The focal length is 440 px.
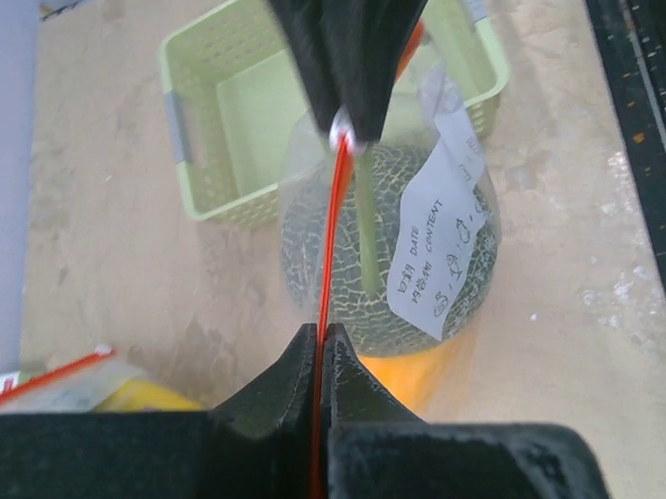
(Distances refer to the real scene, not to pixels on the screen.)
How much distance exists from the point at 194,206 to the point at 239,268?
0.09 m

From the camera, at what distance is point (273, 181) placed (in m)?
0.47

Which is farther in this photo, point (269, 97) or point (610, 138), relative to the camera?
point (269, 97)

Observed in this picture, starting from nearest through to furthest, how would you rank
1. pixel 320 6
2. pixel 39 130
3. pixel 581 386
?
pixel 320 6, pixel 581 386, pixel 39 130

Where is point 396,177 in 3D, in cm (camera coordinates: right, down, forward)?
(2.6, -3.0, 18.2)

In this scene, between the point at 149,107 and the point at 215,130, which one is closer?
the point at 215,130

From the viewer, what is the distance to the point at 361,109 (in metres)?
0.14

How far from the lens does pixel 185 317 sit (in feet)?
1.58

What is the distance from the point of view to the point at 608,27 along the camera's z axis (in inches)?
15.07

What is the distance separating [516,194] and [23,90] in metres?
0.69

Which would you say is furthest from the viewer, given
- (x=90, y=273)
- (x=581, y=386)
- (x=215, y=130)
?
(x=90, y=273)

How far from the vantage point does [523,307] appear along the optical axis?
1.189ft

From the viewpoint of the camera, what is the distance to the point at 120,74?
0.59 meters

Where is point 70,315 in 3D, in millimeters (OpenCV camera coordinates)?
(-323, 81, 543)

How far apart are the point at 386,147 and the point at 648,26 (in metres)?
0.34

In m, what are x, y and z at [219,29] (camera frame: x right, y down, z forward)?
(-0.116, -0.226, 0.455)

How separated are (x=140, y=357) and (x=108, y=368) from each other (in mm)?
52

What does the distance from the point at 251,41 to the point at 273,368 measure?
459 mm

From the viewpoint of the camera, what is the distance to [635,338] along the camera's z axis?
329mm

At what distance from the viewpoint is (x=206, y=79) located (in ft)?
1.67

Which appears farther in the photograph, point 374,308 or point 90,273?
point 90,273

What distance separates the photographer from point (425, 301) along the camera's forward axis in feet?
0.62

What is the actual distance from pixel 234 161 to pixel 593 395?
413 mm
